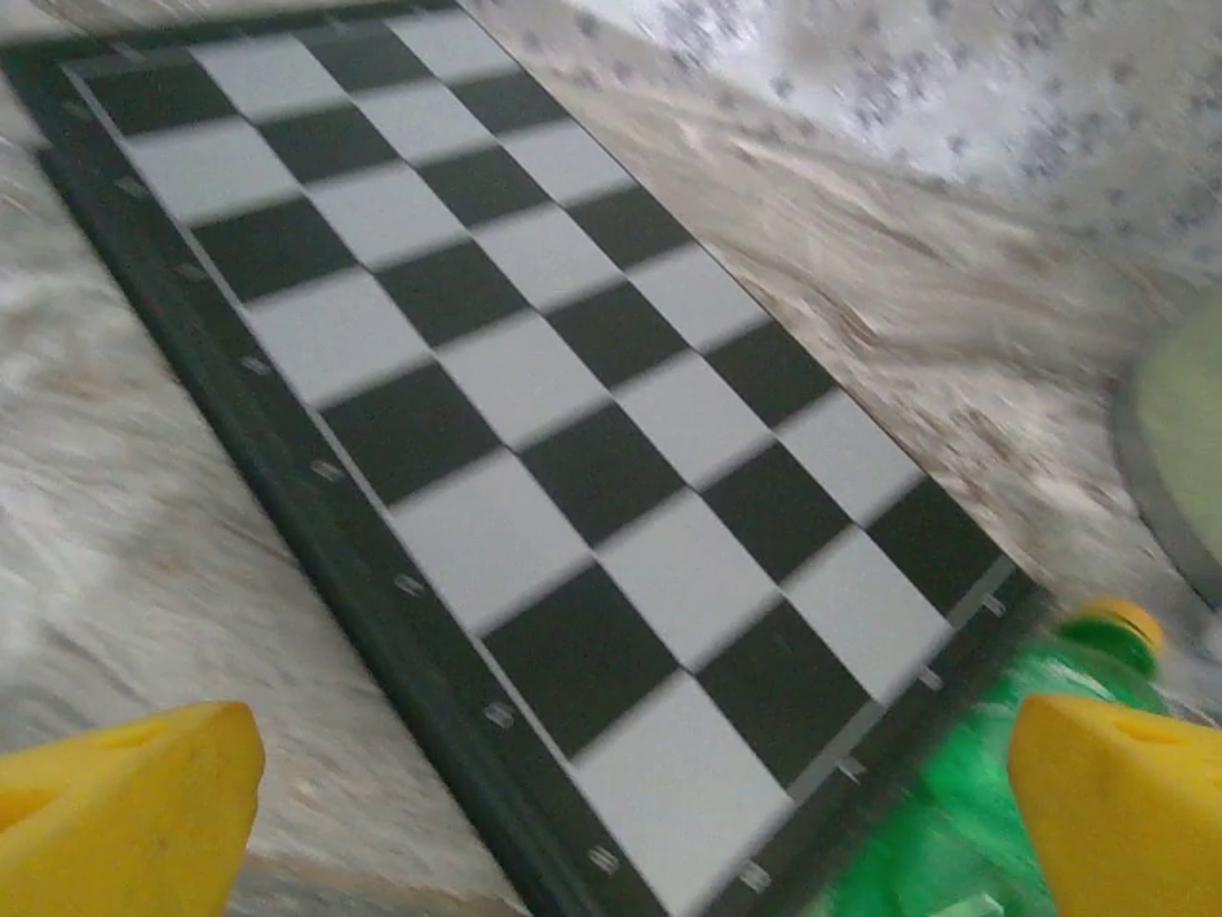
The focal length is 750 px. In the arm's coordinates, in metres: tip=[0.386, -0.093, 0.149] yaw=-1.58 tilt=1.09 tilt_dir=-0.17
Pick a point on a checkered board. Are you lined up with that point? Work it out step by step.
Checkered board: pixel (556, 461)
Going straight down, the gripper lands at: (509, 849)
Gap right in the image ≈ 0.004 m
Gap up in the image ≈ 0.102 m
Image right, in the arm's axes = (cos(yaw), sin(yaw)) = (cos(-1.58), sin(-1.58)) = (-0.009, -1.000)
Image up, in the arm's axes = (-sin(yaw), cos(yaw)) = (1.000, -0.009)
Move = gap right · image right + gap up · image up = 0.004 · (-0.009, -1.000) + 0.102 · (1.000, -0.009) = (0.102, -0.005) m
Goal = tip + move = (0.386, -0.093) + (0.102, -0.005) = (0.488, -0.098) m
Distance to move = √(0.102² + (-0.005)²) = 0.102 m
Lined up (within 0.02 m)? 0.102 ≥ 0.02, so no
